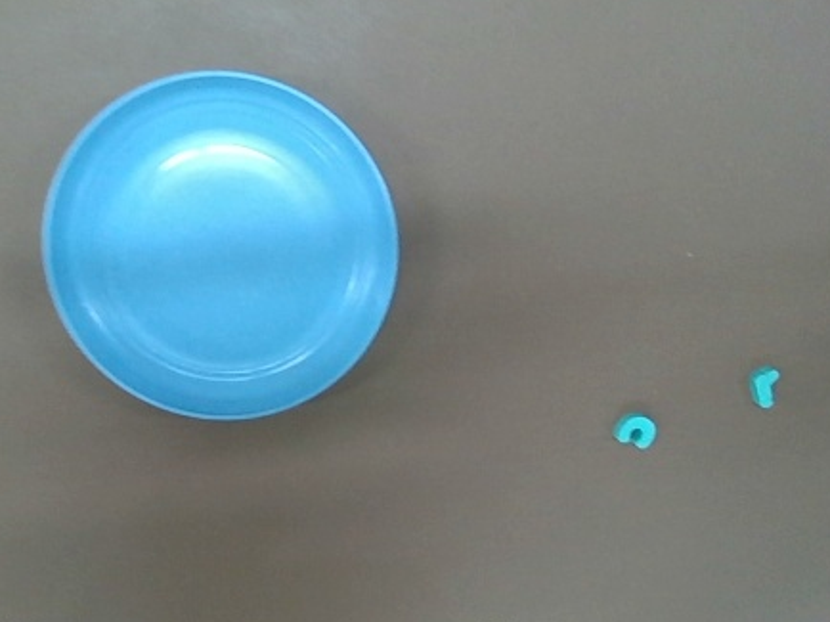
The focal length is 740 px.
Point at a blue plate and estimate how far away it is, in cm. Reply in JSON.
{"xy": [222, 247], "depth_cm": 43.4}
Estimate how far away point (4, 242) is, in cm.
42.8
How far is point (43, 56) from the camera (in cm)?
39.9
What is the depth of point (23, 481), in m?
0.476
